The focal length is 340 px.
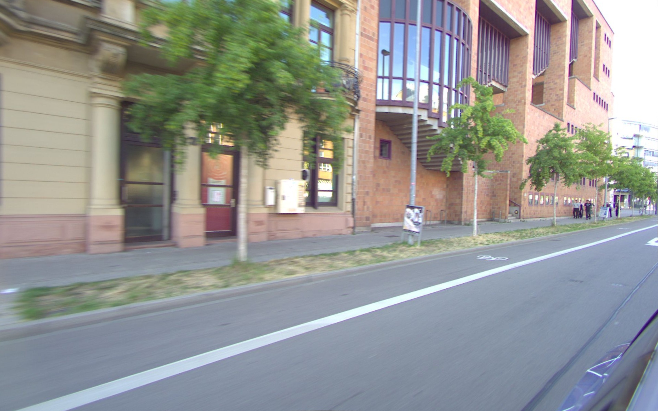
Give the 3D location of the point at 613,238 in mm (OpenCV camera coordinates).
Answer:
(12829, 1565, 15075)

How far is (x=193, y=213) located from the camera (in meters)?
8.80

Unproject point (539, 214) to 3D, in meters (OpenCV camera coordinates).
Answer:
(16.49, 0.99, 26.11)

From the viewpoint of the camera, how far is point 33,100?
6930 mm

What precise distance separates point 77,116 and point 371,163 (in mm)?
9727

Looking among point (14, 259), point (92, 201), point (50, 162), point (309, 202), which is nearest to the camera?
point (14, 259)

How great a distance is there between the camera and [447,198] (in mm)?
19408

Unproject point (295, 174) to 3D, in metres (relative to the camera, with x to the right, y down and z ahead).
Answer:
(-0.95, -0.85, 11.17)

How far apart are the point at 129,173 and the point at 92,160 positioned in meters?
0.96

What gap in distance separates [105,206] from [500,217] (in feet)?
74.5

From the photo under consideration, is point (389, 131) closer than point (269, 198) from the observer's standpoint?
No

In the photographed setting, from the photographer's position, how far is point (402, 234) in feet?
41.8

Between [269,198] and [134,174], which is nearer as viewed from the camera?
[134,174]

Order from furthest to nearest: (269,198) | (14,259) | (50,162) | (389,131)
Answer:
1. (389,131)
2. (269,198)
3. (50,162)
4. (14,259)

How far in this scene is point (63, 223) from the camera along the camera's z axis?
726cm

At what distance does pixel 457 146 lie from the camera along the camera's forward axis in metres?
12.5

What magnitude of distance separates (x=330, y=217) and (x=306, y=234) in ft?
3.96

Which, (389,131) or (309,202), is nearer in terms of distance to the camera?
(309,202)

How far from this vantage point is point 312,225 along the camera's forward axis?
459 inches

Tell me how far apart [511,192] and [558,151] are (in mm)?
6649

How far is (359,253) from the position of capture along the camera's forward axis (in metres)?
8.86

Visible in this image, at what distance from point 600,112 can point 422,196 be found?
32.5 metres

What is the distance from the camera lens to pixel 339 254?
28.1 ft
